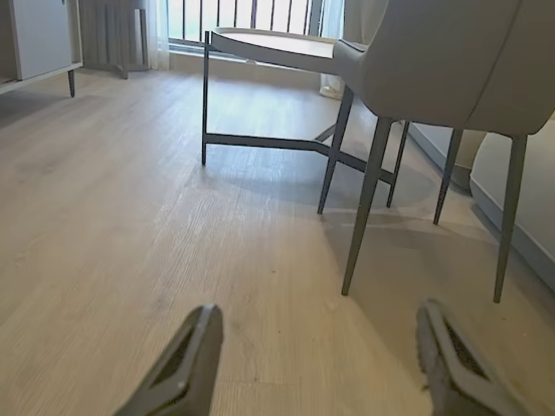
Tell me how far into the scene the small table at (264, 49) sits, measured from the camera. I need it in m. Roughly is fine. about 1.5 meters
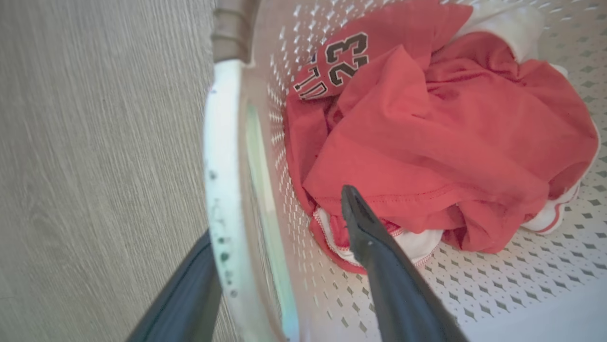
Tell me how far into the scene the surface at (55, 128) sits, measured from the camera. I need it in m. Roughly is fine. about 0.2 meters
